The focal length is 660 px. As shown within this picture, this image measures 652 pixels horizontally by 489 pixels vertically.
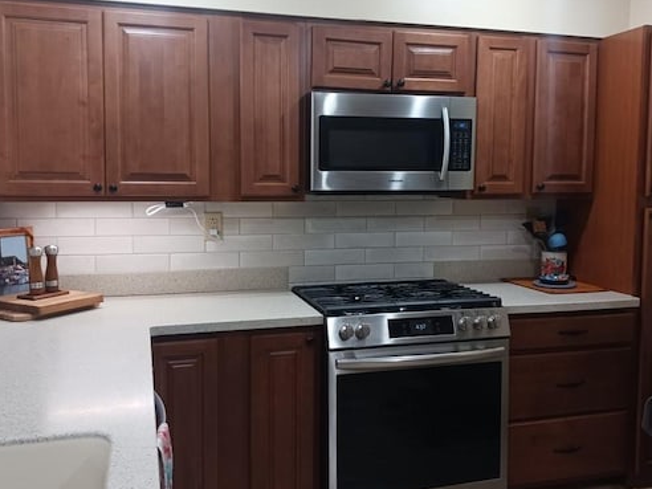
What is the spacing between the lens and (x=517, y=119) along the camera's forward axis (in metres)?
3.07

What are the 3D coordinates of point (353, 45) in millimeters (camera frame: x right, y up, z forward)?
(118, 864, 2851)

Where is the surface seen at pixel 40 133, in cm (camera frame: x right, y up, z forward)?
(-110, 43, 259)

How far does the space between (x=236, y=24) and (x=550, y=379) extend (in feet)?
6.72

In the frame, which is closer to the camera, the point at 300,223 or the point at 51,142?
the point at 51,142

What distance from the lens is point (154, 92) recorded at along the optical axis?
268 centimetres

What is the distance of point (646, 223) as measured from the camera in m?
2.94

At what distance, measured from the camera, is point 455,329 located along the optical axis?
269 centimetres

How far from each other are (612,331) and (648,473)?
718 millimetres

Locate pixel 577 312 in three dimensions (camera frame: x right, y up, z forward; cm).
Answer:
(112, -30, 292)

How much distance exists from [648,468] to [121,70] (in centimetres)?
293

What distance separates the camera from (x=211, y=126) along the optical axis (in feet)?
9.01

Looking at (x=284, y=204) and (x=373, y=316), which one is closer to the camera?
(x=373, y=316)

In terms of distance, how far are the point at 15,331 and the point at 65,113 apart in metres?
0.87

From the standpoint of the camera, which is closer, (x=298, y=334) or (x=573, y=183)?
(x=298, y=334)

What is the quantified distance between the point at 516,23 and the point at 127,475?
2.68m

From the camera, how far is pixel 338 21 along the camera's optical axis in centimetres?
286

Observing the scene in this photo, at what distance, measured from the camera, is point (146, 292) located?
9.78 ft

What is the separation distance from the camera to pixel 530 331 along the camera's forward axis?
113 inches

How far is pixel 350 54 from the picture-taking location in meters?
2.85

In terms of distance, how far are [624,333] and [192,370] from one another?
6.31 ft
